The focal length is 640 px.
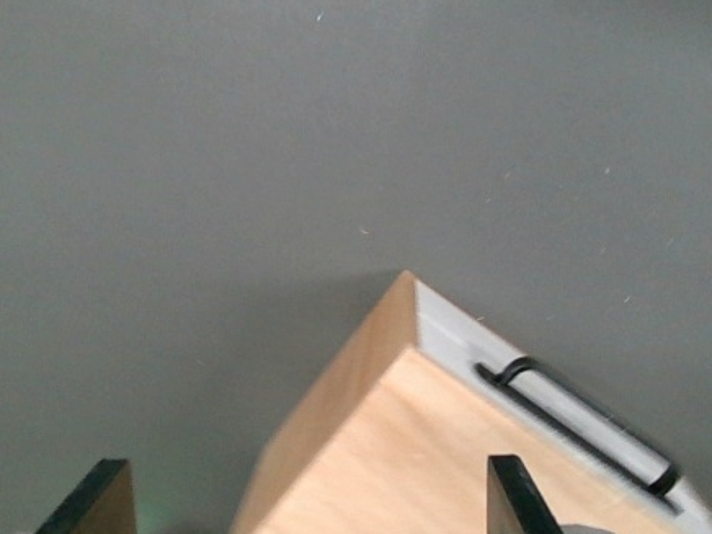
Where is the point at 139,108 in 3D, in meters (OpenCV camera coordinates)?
(-0.211, -0.155, 0.613)

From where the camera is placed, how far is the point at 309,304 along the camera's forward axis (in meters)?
0.65

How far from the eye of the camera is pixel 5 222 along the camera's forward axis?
0.65 metres

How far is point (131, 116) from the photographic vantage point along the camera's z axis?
61.6cm

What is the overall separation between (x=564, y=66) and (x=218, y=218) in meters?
0.36

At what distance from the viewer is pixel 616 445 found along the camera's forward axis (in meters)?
0.51

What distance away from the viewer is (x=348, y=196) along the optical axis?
2.041 ft

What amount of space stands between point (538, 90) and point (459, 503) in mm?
371

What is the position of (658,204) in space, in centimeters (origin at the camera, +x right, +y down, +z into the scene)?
(29.0, -5.9, 60.5)

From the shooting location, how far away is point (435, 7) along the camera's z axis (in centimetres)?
57.3

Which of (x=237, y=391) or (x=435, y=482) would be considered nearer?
(x=435, y=482)

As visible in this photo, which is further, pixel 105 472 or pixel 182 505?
pixel 182 505

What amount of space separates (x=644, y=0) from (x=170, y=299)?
0.54 m

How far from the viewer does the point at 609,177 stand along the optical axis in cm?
60.2

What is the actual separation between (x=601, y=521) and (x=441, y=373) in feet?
0.54

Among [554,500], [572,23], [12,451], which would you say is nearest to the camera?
[554,500]

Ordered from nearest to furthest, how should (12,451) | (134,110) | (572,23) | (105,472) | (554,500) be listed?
1. (105,472)
2. (554,500)
3. (572,23)
4. (134,110)
5. (12,451)

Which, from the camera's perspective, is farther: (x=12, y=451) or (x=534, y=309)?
(x=12, y=451)

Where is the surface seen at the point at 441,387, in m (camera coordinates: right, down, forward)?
(0.059, 0.083, 0.436)

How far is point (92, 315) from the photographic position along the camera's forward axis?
67.1 centimetres

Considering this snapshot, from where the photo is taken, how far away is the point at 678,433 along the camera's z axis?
2.168 ft

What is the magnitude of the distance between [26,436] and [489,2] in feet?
2.21

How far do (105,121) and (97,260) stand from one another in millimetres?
143
